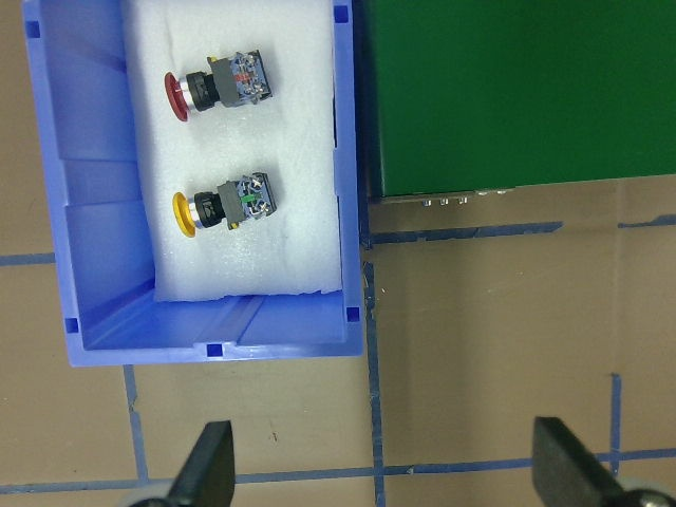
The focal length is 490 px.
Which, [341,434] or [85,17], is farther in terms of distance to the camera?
[341,434]

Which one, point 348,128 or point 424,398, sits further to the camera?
point 424,398

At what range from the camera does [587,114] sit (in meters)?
0.40

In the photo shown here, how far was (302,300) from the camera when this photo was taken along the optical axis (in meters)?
0.45

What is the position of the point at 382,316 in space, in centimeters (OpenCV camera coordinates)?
(3.5, 6.2, 48.8)

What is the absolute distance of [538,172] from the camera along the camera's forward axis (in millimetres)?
402

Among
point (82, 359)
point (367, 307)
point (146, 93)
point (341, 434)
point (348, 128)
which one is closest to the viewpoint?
point (348, 128)

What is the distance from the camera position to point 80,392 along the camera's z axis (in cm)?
50.3

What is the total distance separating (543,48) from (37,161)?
446 mm

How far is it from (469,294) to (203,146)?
285 millimetres

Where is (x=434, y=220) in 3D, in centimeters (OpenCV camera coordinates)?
(8.2, -3.2, 46.5)

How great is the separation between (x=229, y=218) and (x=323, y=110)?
12.5 centimetres

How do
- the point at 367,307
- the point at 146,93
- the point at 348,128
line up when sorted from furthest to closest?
the point at 367,307 → the point at 146,93 → the point at 348,128

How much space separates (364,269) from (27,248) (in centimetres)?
32.0

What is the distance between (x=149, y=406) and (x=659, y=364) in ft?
1.73

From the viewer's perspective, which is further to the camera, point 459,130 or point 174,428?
point 174,428

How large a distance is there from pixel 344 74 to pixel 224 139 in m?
0.15

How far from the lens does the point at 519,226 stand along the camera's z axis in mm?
467

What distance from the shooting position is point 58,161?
1.115 ft

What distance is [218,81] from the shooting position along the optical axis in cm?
40.7

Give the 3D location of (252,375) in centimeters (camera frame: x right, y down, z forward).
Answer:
(-9.5, 12.3, 50.0)

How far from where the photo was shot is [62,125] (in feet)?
1.13

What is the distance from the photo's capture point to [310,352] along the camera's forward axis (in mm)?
354
